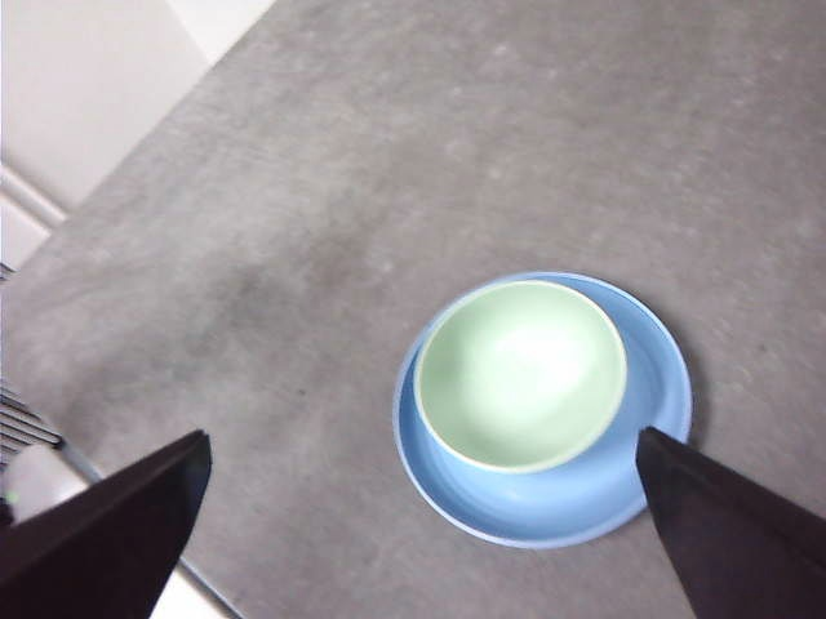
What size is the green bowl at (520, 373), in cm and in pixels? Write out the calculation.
Real size: about 13.9 cm
Opposite edges: (414, 377), (625, 377)
Size in pixels = 625 - 414 = 211 px
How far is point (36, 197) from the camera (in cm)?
135.1
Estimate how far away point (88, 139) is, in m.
1.370
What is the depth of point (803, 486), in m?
0.342
